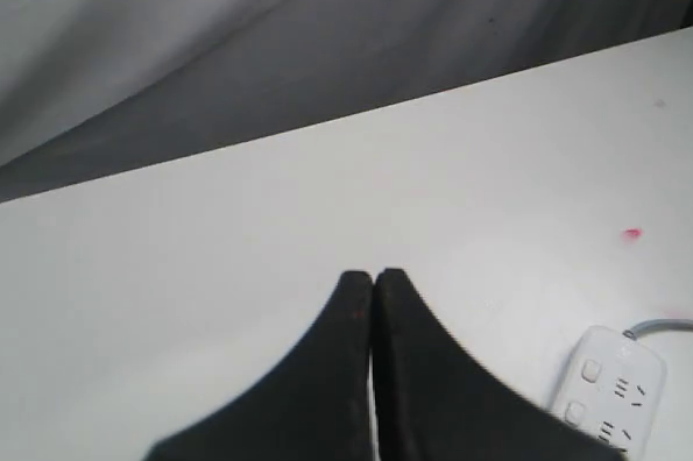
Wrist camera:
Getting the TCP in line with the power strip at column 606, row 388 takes 8 in to the right and 10 in down.
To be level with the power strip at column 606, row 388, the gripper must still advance 12 in.
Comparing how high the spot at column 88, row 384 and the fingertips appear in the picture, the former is lower.
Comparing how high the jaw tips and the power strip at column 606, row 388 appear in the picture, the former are higher.
